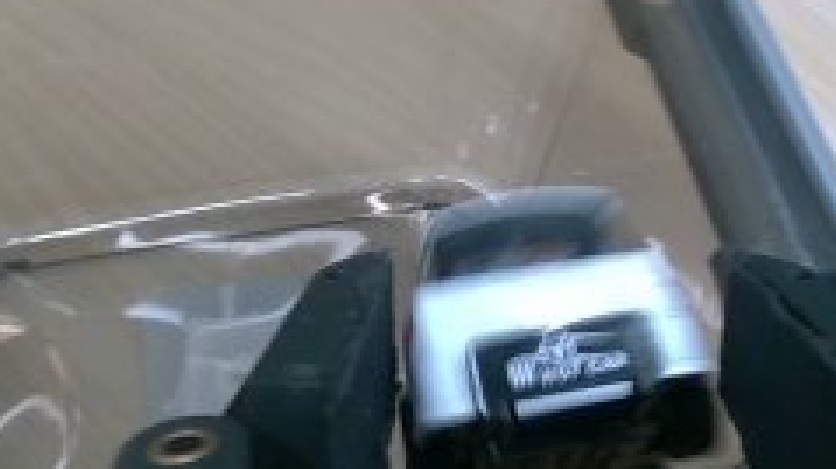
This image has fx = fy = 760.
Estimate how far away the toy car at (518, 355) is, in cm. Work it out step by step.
Real size ≈ 3.6 cm
Edges: (410, 381), (689, 315)
Size in pixels = sqrt((689 - 410)^2 + (381 - 315)^2) = 287 px
Distance from the camera = focal length * real size / size in pixels = 760 * 3.6 / 287 = 9.5 cm
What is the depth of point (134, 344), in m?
0.237
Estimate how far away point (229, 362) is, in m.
0.235
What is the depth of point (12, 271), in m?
0.244
